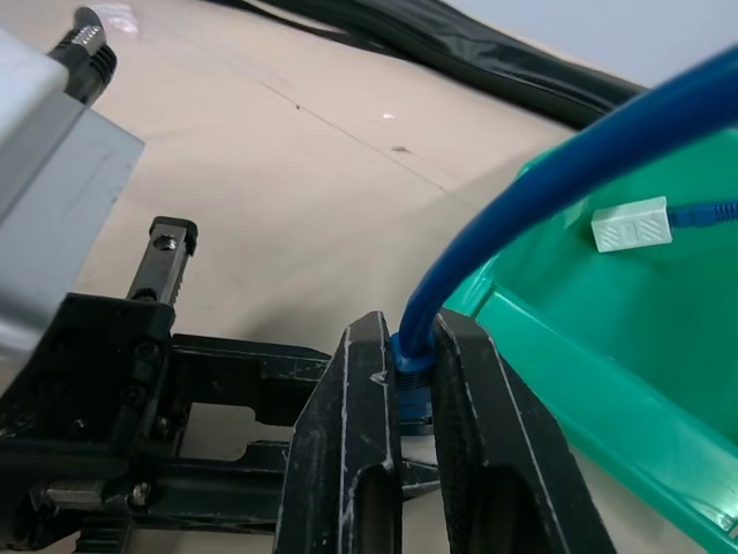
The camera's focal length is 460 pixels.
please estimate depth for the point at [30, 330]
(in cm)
6.8 centimeters

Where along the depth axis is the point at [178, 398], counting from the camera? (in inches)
4.9 inches

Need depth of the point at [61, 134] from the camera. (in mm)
77 millimeters

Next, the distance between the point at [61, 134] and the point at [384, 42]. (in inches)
15.6 inches

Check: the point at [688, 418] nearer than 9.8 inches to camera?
yes

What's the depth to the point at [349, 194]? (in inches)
10.0 inches

